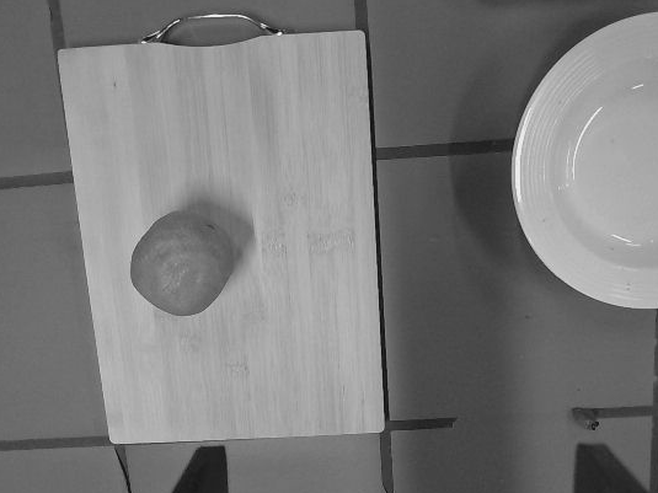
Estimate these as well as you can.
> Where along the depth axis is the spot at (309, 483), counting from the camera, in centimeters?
Roughly 51.5cm.
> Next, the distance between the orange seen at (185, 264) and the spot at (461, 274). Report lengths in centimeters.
Roughly 22.4cm.
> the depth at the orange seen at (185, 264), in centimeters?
Roughly 41.4cm.
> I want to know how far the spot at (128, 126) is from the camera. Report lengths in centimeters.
Roughly 46.2cm.
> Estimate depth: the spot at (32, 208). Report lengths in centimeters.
Roughly 48.6cm.
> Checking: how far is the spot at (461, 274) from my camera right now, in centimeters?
Roughly 47.5cm.
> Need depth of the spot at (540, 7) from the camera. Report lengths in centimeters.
Roughly 43.6cm.
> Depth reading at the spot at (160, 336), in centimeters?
Roughly 48.9cm.
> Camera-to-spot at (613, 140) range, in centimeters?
Roughly 44.6cm.
